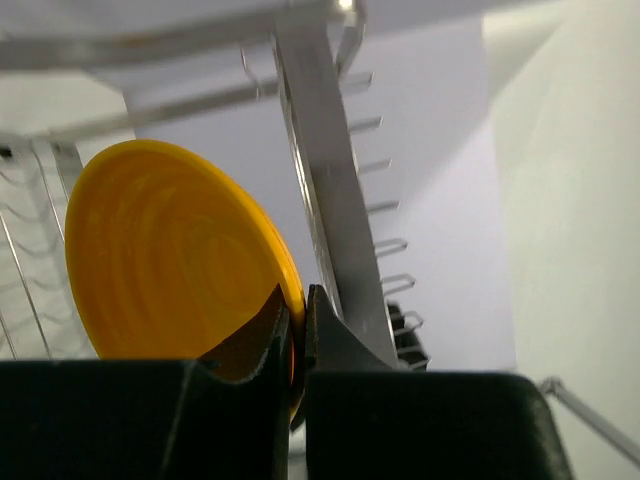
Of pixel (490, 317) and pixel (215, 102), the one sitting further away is pixel (490, 317).
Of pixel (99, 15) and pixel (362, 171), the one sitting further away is pixel (362, 171).
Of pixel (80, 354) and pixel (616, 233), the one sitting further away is pixel (616, 233).
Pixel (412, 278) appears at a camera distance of 108.5 cm.
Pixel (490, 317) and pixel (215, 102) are 99.8 cm apart.
